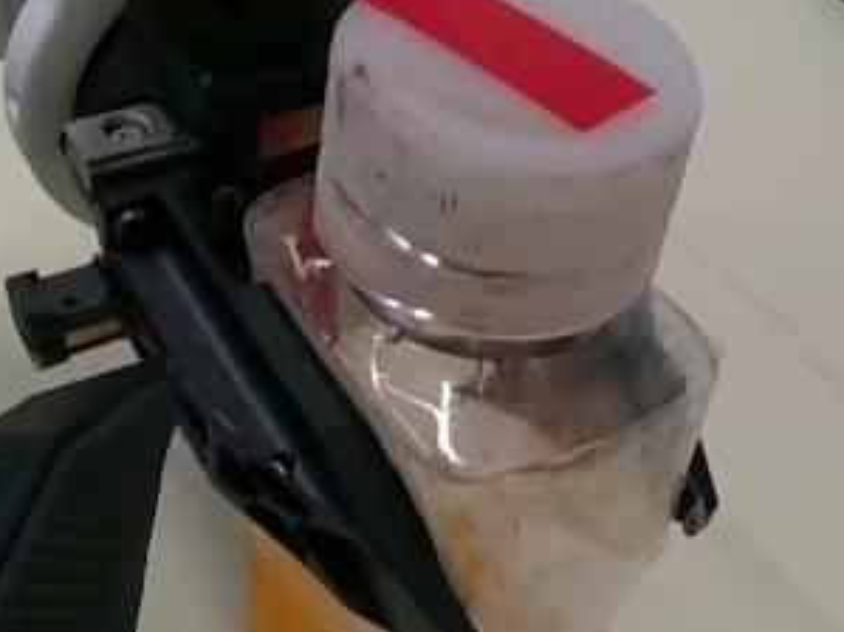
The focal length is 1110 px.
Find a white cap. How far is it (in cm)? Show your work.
Location: (484, 218)
Endpoints: (328, 104), (674, 196)
Apparent size = √((674 − 328)² + (196 − 104)²) = 358 px
Actual size ≈ 3.8 cm
Distance = focal length × actual size / apparent size = 1110 × 3.8 / 358 = 11.8 cm
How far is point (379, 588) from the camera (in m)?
0.125
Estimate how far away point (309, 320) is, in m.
0.133
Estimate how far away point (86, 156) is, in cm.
15.7
